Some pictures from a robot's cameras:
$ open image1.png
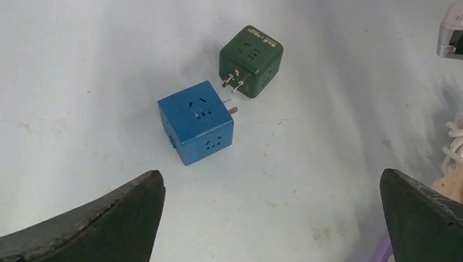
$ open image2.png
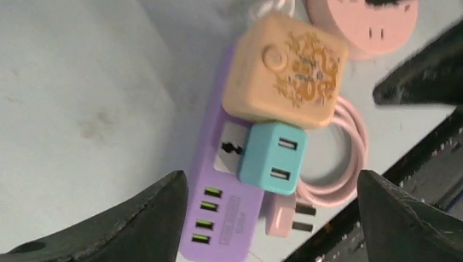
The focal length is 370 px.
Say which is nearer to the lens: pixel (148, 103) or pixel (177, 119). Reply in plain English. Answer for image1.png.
Between pixel (148, 103) and pixel (177, 119), the lens is nearest to pixel (177, 119).
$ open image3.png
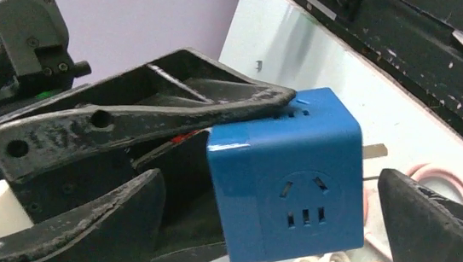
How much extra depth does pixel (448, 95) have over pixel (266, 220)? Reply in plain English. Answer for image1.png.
The distance from the camera to pixel (448, 95) exceeds that to pixel (266, 220) by 89 mm.
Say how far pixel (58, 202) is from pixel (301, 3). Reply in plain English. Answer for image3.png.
Between pixel (58, 202) and pixel (301, 3), the distance is 472 mm.
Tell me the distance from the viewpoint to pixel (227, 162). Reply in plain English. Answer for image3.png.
Pixel (227, 162) appears at a camera distance of 137 mm.
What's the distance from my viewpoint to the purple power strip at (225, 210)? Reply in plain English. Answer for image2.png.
The purple power strip at (225, 210) has a depth from the camera of 249 mm.
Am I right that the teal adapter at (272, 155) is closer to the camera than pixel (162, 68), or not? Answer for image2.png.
Yes
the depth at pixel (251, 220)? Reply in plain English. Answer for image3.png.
Looking through the camera, pixel (251, 220) is about 147 mm away.
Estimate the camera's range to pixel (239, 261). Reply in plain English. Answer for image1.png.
The distance from the camera to pixel (239, 261) is 370 mm.
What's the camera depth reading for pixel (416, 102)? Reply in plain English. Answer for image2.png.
Measured from the camera, pixel (416, 102) is 153 mm away.
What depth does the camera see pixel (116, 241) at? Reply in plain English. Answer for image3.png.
Seen from the camera, pixel (116, 241) lies at a depth of 109 mm.
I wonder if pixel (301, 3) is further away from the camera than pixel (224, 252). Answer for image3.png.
Yes
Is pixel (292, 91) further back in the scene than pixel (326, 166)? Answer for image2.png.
No
